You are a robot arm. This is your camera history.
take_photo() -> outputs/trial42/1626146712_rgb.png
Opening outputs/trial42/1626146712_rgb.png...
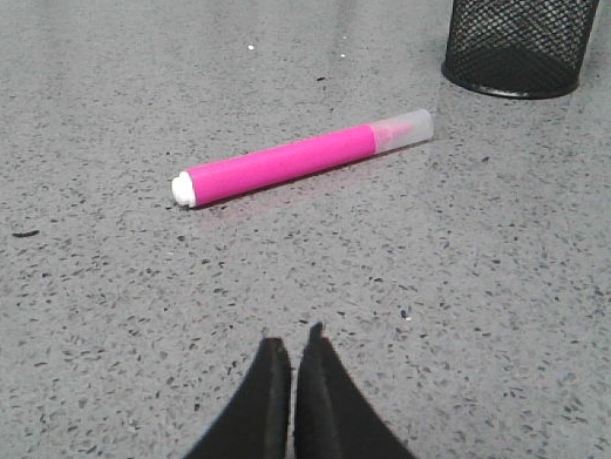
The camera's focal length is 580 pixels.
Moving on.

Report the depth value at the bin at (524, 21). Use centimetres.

31.7 centimetres.

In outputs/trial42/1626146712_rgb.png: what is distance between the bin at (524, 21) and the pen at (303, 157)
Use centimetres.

15.9 centimetres.

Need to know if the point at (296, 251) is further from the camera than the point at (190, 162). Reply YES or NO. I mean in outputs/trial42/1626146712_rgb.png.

NO.

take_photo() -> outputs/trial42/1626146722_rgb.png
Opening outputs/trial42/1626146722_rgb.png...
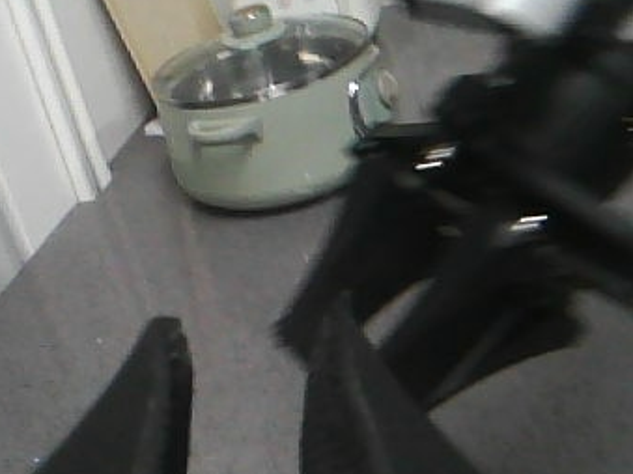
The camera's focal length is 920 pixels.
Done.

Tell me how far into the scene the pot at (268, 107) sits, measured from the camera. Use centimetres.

86.2 centimetres.

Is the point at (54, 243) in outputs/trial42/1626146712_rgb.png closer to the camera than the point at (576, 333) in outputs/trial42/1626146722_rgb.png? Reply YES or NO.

YES.

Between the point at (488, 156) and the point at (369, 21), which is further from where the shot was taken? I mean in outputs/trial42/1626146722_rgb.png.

The point at (369, 21).

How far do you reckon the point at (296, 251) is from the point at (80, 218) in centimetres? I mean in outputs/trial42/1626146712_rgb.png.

9.0 centimetres.

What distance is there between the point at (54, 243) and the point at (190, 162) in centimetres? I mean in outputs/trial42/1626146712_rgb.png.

7.6 centimetres.

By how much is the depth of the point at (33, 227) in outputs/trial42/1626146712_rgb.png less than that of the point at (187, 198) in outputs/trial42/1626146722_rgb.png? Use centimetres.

78.4 centimetres.

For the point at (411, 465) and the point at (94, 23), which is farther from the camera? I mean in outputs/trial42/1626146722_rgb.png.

The point at (94, 23).

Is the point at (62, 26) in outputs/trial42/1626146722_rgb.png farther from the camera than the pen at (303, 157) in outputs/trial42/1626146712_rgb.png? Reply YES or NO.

YES.

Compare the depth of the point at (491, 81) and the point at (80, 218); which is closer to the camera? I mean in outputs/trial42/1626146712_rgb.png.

The point at (80, 218).

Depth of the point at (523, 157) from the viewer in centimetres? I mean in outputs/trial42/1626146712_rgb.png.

27.6 centimetres.

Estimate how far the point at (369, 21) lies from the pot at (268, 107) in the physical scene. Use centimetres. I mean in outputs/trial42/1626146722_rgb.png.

45.3 centimetres.

